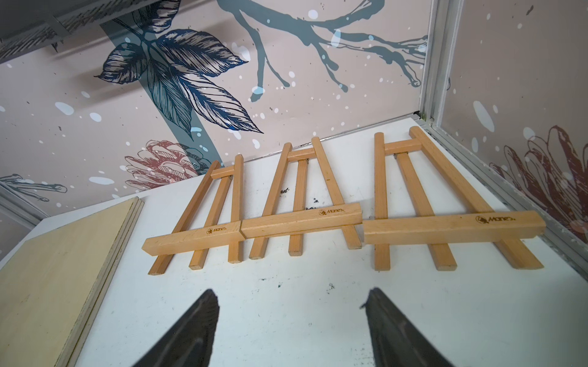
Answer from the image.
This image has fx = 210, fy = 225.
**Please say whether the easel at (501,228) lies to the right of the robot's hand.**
yes

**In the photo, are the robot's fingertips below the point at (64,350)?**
No.

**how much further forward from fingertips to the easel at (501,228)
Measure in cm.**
About 12.8 centimetres.

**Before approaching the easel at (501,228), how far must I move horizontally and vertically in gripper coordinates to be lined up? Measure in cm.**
Right: 23.8 centimetres, down: 6.3 centimetres.

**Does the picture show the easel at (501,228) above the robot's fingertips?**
Yes.

